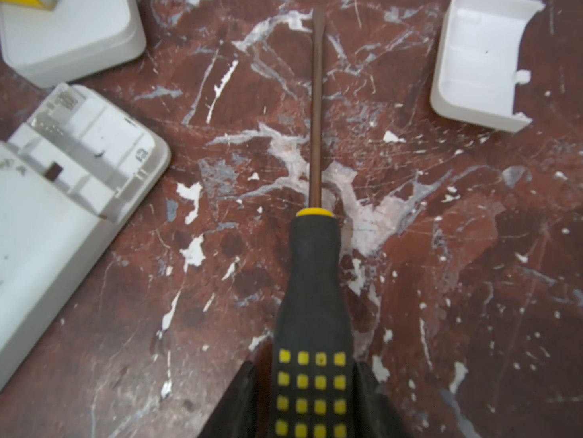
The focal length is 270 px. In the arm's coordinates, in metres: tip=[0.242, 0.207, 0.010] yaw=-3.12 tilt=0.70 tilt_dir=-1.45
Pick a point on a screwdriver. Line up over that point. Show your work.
Screwdriver: pixel (312, 311)
Spot straight below the gripper: (296, 375)
Gap right in the image ≈ 0.005 m
Gap up in the image ≈ 0.021 m
Image right, in the arm's axes = (cos(yaw), sin(yaw)) = (cos(-3.12), sin(-3.12)) = (-1.000, -0.022)
Image up, in the arm's axes = (-sin(yaw), cos(yaw)) = (0.022, -1.000)
Move = gap right × image right + gap up × image up = 0.005 × (-1.000, -0.022) + 0.021 × (0.022, -1.000) = (-0.005, -0.021) m
Goal = tip + move = (0.242, 0.207) + (-0.005, -0.021) = (0.237, 0.186) m
Distance to move = √((-0.005)² + (-0.021)²) = 0.022 m
Lined up to begin with (within 0.02 m)? 0.022 ≥ 0.02, so no
